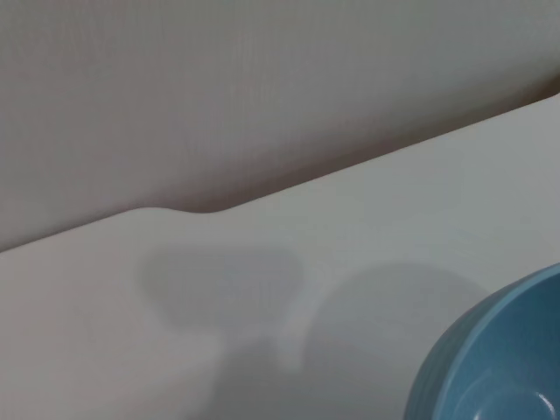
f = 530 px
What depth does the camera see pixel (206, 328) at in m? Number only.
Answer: 0.334
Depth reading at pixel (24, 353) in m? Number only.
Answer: 0.322
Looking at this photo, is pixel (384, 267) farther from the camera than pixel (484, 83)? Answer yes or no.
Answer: no
